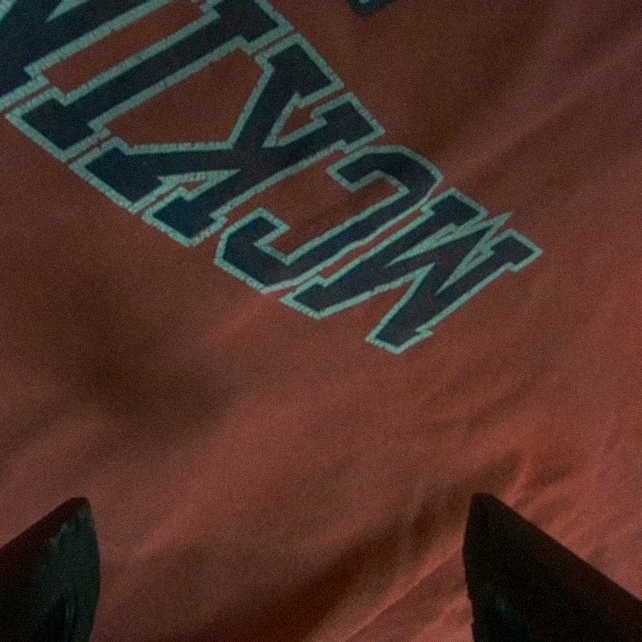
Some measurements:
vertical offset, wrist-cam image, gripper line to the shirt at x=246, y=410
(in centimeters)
Looks like 0.4 cm up.
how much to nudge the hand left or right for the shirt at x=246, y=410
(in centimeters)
It comes to 0.7 cm to the left.
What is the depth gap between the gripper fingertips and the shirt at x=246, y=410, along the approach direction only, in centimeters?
Approx. 2.8 cm.
